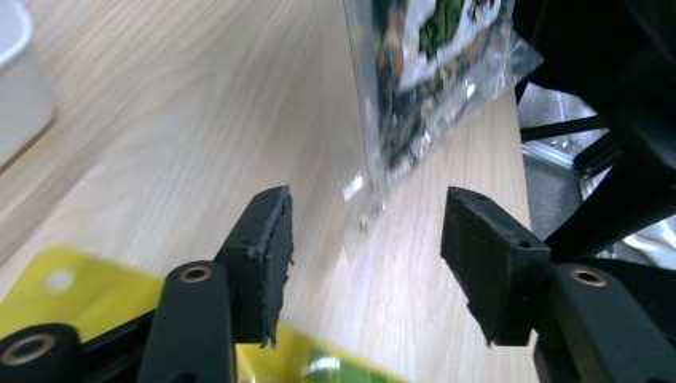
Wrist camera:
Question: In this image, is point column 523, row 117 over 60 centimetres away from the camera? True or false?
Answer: True.

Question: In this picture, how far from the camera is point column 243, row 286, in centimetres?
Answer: 7.3 centimetres.

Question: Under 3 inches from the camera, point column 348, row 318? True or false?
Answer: False.

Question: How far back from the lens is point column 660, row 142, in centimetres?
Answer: 26.0 centimetres.

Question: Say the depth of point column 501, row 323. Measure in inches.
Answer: 3.0 inches.

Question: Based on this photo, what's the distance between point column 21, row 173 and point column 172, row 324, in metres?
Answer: 0.165 metres.

